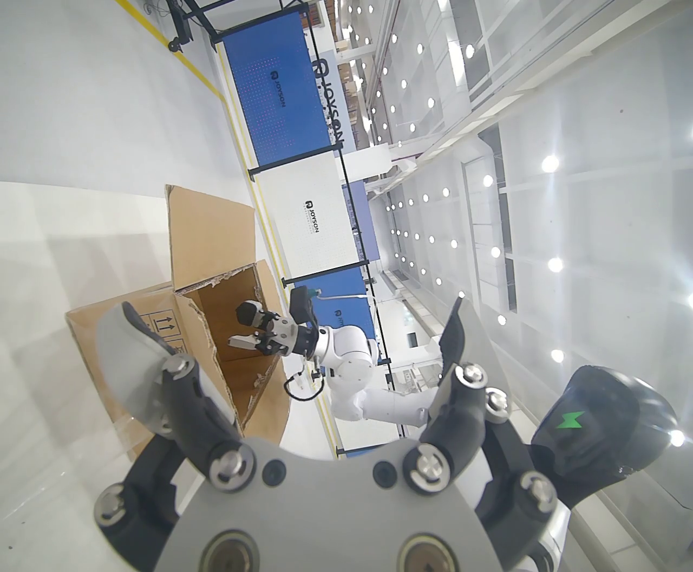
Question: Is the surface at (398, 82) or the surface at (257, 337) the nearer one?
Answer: the surface at (257, 337)

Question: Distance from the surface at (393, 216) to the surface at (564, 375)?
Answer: 18.0 ft

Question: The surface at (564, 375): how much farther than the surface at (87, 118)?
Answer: 10.4 ft

